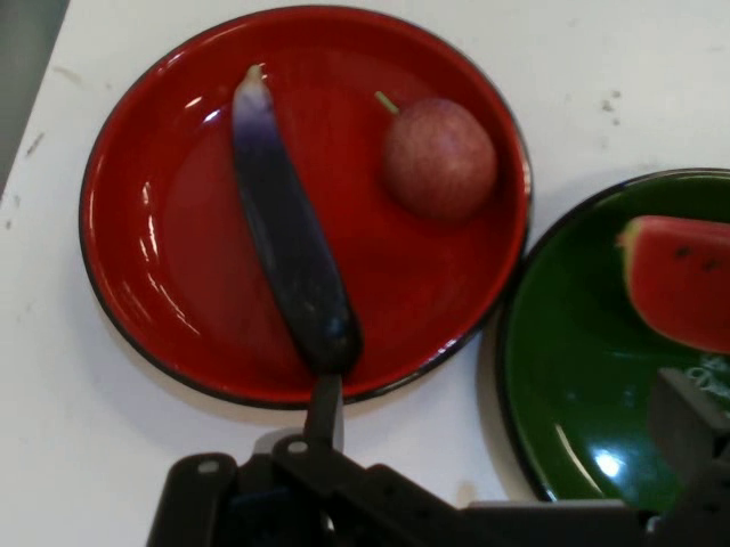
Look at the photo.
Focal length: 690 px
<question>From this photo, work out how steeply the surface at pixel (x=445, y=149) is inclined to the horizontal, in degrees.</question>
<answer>20</answer>
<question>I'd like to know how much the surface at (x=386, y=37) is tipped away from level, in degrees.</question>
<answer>66</answer>
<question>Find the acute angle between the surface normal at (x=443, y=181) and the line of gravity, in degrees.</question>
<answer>48</answer>
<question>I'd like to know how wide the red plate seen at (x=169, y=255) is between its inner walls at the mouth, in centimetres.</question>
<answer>23.0</answer>
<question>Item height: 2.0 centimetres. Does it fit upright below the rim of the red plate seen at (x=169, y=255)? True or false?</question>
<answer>true</answer>
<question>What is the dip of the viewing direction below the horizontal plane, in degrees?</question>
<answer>68</answer>
